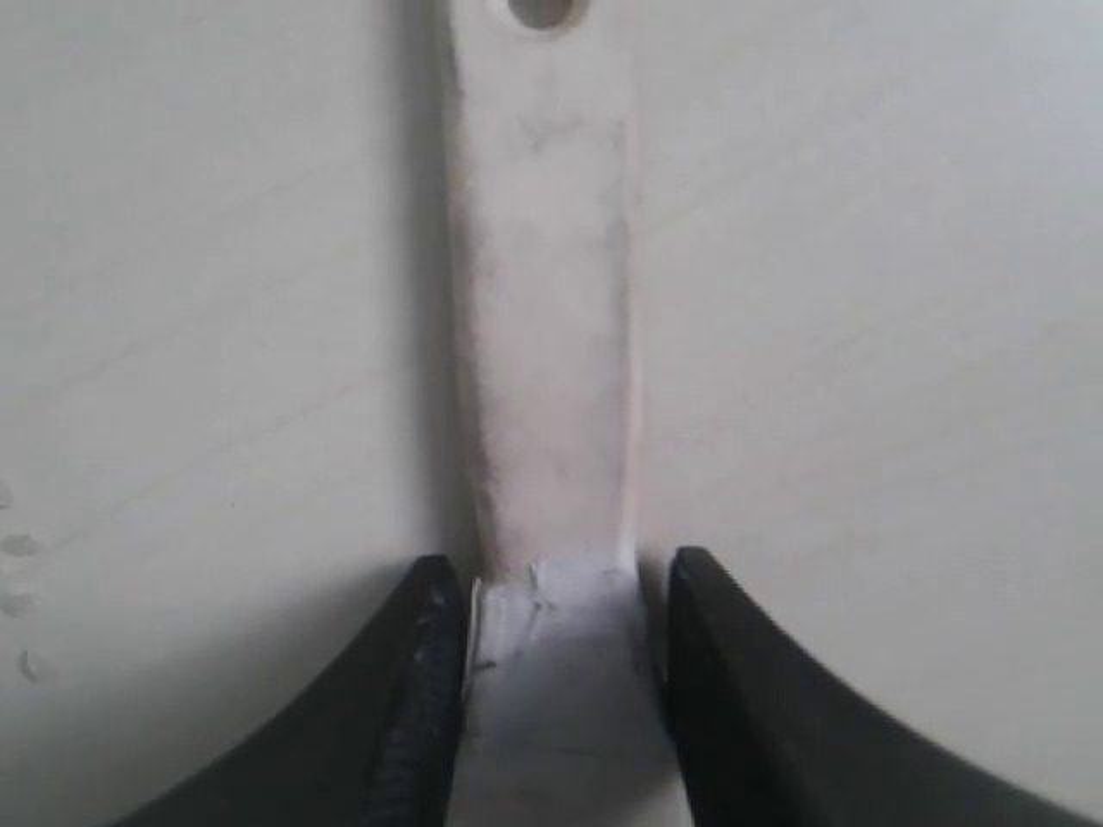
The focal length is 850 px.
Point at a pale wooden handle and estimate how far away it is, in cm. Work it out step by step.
Pixel: (538, 99)
Endpoints: (458, 291), (628, 283)
Apparent size = √((628 − 458)² + (291 − 283)²) = 170 px
Physical size ≈ 2.3 cm
Depth = focal length × physical size / apparent size = 850 × 2.3 / 170 = 11.5 cm
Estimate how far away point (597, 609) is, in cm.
9.9
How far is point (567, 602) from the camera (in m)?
0.10
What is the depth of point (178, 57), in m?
0.12
